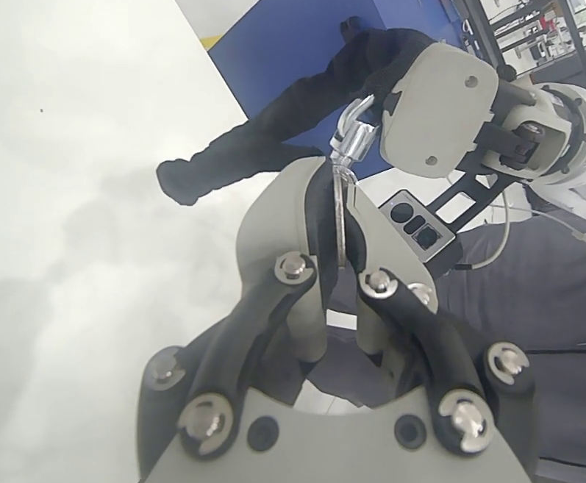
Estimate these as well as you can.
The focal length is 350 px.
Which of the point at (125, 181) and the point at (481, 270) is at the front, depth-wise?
point at (125, 181)
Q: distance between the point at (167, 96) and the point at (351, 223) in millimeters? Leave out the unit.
422
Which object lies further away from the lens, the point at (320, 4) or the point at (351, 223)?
point at (320, 4)
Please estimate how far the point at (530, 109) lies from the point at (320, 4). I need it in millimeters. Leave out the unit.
543
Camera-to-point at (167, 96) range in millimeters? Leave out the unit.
455
